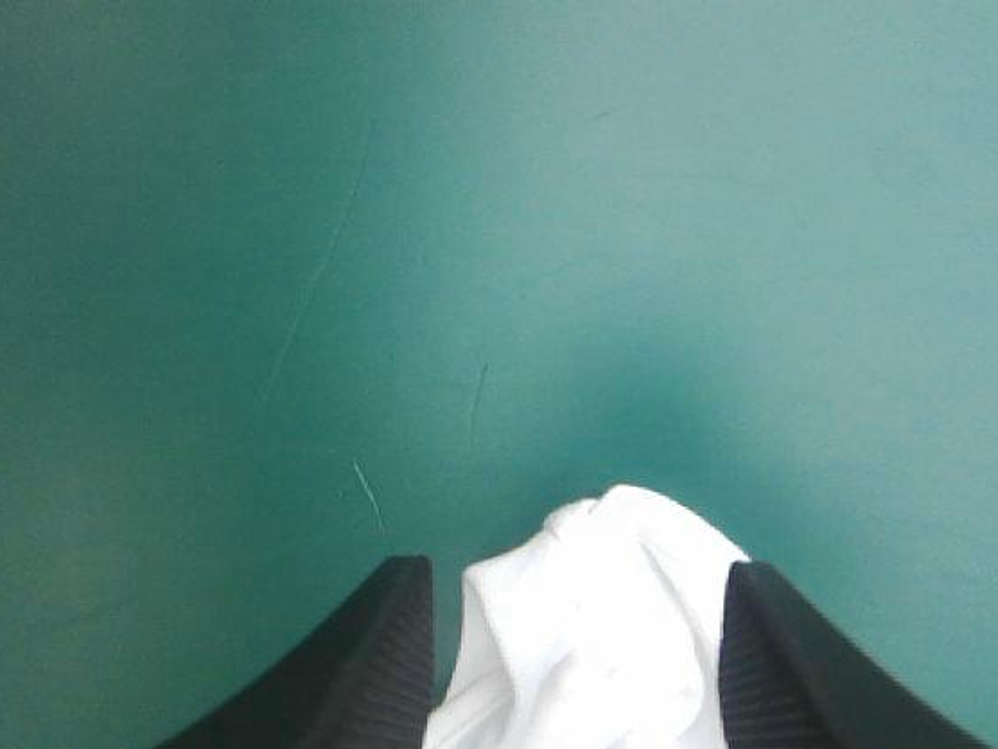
The cloth seen at 575,746 lies at roughly 17.4 cm from the camera.
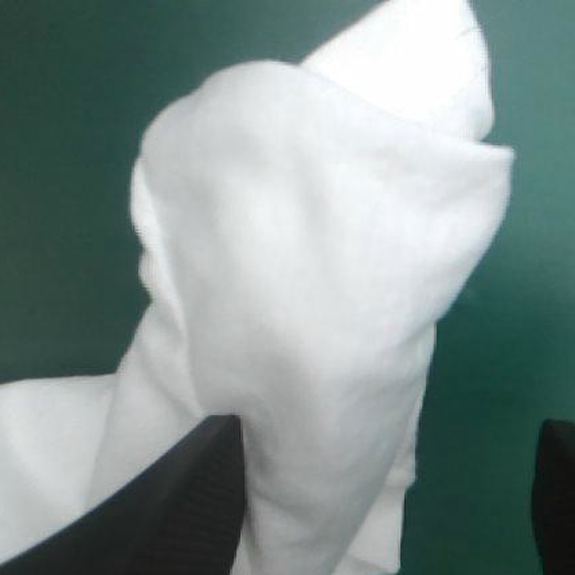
The fabric seen at 321,198 lies at roughly 10.4 cm from the camera.
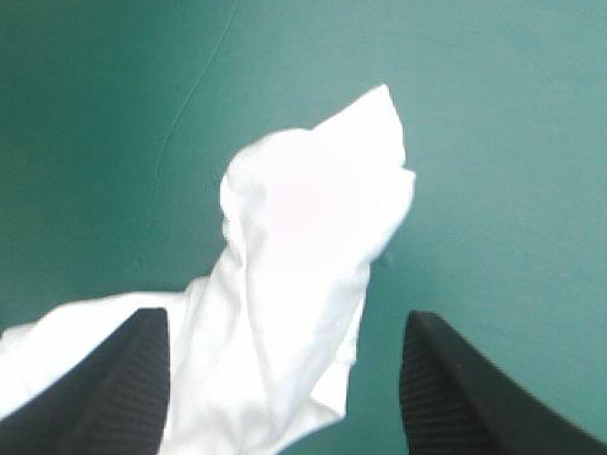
The fabric seen at 264,329 lies at roughly 20.3 cm from the camera.
